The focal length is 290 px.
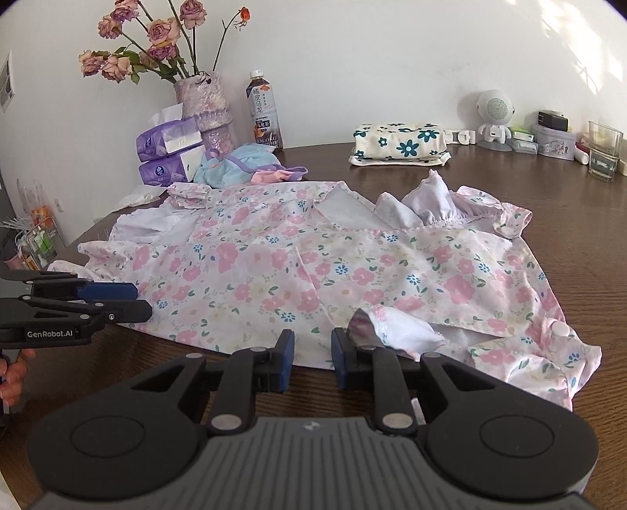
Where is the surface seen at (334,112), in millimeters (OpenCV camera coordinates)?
(46, -364, 636)

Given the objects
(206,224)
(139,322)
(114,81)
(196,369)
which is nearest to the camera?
(196,369)

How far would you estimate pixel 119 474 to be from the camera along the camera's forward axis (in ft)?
0.11

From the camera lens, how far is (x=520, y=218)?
0.23 meters

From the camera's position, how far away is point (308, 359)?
0.550 ft

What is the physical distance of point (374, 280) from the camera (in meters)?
0.22

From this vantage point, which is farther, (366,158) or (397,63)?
(397,63)

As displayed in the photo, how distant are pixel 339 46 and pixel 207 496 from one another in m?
0.74

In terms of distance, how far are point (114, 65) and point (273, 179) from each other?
0.50 meters

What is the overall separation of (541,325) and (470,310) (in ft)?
0.17

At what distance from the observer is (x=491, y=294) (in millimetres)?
181

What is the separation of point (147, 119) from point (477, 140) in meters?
0.96

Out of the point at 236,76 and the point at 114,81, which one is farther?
the point at 114,81

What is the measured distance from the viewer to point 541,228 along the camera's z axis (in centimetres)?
24.5

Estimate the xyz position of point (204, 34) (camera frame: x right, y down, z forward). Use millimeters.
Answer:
(-293, -614, 561)

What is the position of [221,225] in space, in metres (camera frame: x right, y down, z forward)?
(-0.115, -0.050, 0.348)

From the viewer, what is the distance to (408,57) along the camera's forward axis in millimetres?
514

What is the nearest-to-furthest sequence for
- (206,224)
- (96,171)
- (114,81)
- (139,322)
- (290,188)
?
1. (139,322)
2. (206,224)
3. (290,188)
4. (114,81)
5. (96,171)

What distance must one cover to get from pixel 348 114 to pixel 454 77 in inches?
10.70

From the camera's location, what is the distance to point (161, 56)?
1.512 feet

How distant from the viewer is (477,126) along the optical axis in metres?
0.55

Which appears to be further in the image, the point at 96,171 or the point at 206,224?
the point at 96,171

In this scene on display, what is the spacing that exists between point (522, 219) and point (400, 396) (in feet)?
0.82
